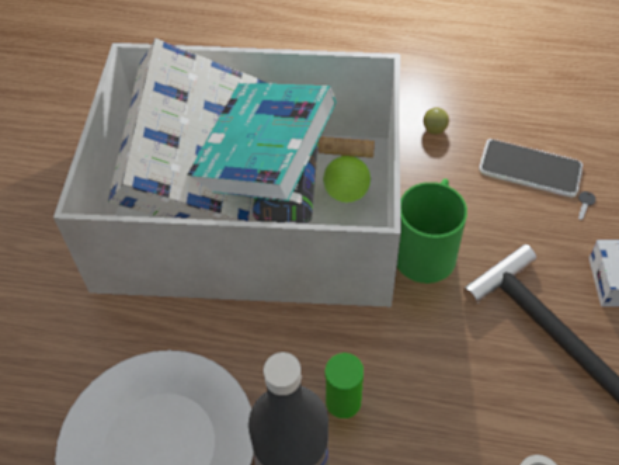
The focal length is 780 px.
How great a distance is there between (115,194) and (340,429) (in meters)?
0.386

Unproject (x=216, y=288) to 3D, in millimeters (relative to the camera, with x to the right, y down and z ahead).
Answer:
(-120, 72, 1020)

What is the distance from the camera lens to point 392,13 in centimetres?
136.5

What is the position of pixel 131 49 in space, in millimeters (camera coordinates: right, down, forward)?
(-248, -255, 1081)

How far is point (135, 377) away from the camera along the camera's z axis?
3.173 feet

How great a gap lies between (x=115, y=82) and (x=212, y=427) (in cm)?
48.8

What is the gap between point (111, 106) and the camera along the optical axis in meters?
1.072

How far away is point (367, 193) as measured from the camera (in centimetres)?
113.2

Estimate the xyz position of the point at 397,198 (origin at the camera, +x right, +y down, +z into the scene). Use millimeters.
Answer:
(105, -40, 916)

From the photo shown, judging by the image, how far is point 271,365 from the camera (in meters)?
0.657

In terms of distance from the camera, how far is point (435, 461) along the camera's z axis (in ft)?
2.991

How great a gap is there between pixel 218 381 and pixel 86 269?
222 millimetres

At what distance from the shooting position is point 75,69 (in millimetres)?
1297

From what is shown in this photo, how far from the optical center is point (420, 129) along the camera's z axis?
47.41 inches

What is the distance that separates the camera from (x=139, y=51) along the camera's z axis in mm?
1082
